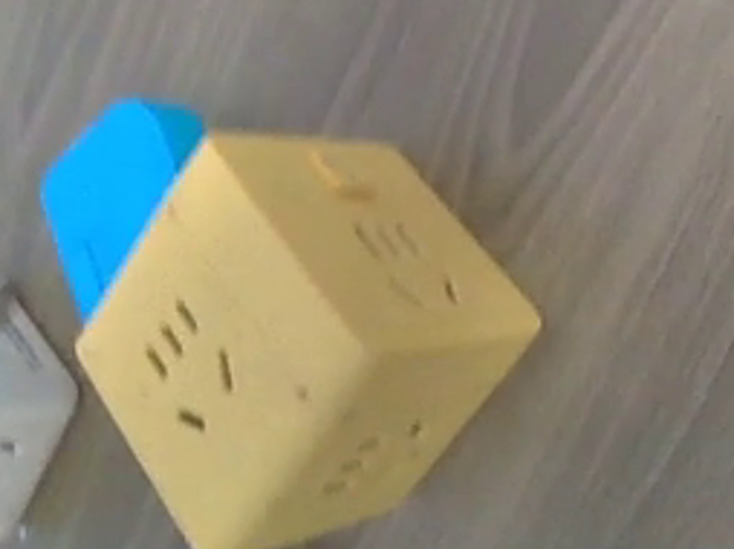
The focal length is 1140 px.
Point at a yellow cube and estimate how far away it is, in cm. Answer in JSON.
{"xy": [301, 327], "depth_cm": 19.7}
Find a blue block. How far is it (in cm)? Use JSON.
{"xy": [108, 183], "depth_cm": 29.6}
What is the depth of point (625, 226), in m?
0.230
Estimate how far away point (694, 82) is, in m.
0.223
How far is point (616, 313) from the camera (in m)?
0.230
